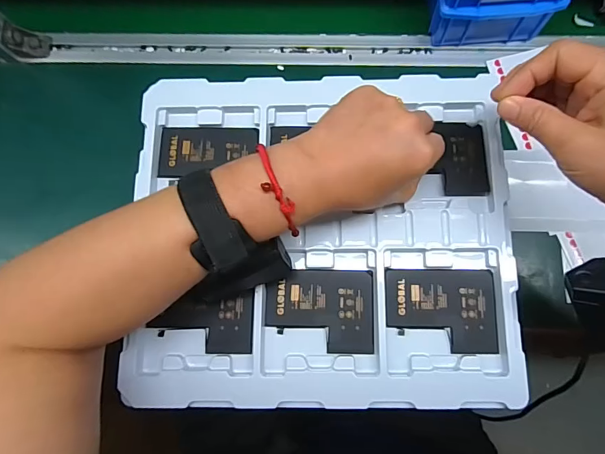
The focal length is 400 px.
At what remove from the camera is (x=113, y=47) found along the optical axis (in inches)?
19.91

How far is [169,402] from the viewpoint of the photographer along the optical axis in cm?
31.8

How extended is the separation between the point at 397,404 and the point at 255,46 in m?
0.427

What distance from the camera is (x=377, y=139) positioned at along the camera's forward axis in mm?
265

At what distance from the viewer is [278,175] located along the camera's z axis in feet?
0.846

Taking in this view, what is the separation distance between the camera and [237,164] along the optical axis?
10.48 inches

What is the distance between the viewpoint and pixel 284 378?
12.56 inches

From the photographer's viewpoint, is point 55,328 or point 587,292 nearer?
point 55,328

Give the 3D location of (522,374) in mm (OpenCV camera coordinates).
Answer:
(172, 115, 304)

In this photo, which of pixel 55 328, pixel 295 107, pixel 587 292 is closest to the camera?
pixel 55 328

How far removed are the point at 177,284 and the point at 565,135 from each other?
0.261m

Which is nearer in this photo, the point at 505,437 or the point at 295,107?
the point at 295,107

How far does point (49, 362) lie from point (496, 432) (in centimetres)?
114.1

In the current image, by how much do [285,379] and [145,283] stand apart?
139 millimetres

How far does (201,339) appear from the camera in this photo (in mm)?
335

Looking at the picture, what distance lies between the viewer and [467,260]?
0.336 metres

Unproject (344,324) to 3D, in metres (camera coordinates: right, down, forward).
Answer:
(0.035, 0.080, 0.327)

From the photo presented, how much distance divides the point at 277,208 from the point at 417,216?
13.5 centimetres

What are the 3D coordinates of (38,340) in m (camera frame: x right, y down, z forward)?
(-0.145, 0.063, 0.228)

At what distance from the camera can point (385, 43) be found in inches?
19.12

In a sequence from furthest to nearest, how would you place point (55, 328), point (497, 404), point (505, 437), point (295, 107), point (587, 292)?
point (505, 437), point (295, 107), point (497, 404), point (587, 292), point (55, 328)

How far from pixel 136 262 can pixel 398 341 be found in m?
0.208
